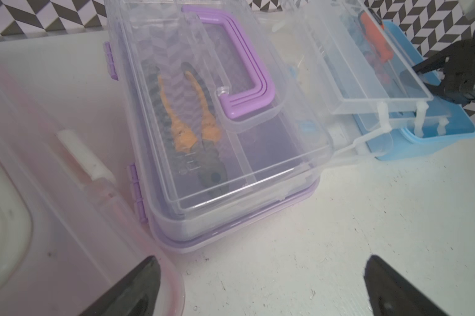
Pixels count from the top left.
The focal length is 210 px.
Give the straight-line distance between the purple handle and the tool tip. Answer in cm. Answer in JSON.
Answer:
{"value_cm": 11}
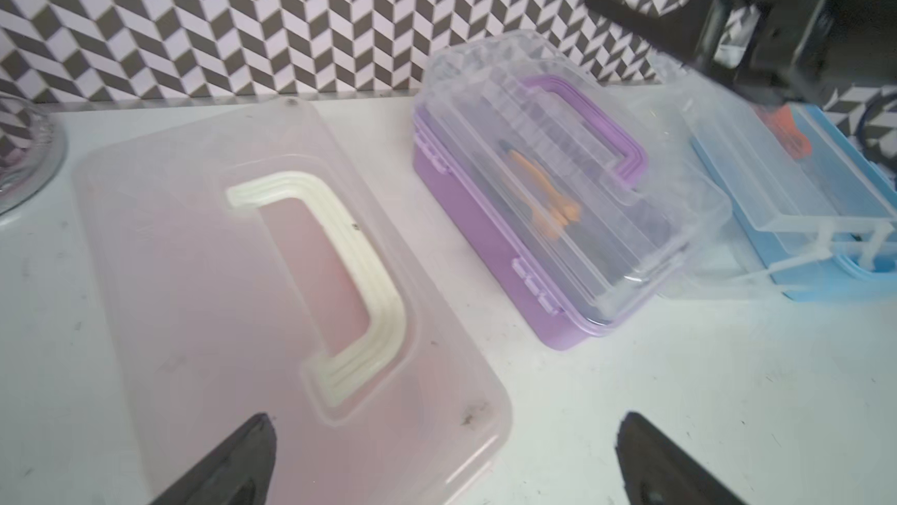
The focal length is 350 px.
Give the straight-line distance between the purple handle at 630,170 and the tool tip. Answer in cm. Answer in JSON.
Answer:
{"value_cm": 29}
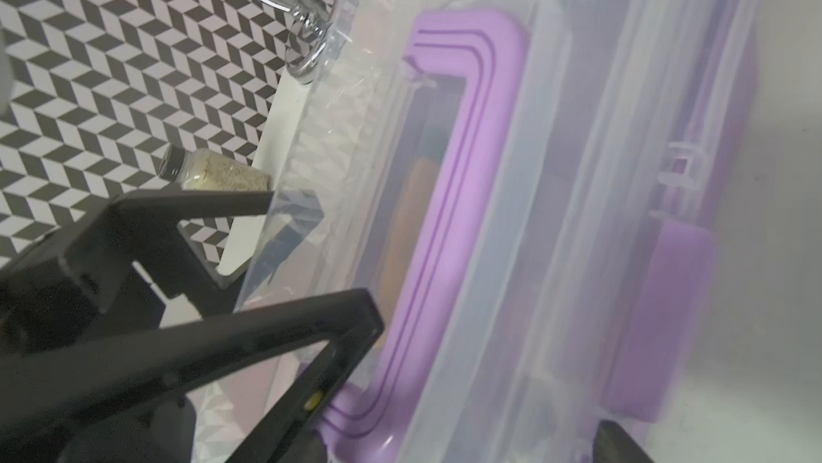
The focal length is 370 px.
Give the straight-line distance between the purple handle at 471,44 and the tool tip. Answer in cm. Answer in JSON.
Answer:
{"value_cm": 10}
